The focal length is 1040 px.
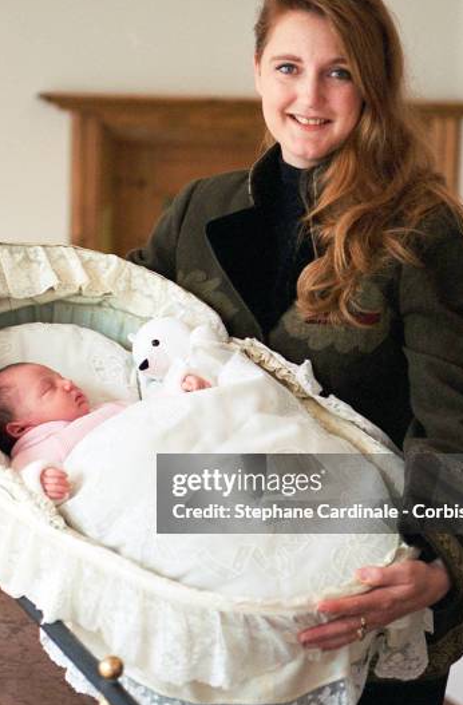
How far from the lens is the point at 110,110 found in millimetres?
4434

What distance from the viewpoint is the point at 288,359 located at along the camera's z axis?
3.80ft

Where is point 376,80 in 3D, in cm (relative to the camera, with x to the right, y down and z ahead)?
(16, -29, 112)

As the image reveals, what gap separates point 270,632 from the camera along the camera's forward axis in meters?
0.85

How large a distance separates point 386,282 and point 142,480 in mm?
337

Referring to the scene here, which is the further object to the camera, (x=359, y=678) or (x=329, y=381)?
(x=329, y=381)

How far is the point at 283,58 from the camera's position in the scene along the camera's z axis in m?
1.14

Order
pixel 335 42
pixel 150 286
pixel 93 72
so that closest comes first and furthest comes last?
pixel 335 42 < pixel 150 286 < pixel 93 72

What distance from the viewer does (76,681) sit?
3.02ft

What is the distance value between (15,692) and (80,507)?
40cm

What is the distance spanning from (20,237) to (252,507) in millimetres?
3637

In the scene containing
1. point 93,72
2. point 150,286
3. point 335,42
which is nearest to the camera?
point 335,42

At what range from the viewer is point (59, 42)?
4.43 metres

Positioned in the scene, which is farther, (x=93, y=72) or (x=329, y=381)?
(x=93, y=72)

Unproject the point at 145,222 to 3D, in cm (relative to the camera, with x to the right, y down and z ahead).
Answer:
(-40, -59, 475)

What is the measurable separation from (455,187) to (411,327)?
12.1 feet

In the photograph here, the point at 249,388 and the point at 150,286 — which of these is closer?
the point at 249,388

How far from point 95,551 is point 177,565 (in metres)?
0.07

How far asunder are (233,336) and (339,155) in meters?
0.24

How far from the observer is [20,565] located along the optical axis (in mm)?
907

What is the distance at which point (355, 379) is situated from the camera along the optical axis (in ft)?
3.67

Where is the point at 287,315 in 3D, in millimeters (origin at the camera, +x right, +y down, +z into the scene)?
(62, -42, 1165)

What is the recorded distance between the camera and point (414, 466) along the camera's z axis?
98 centimetres
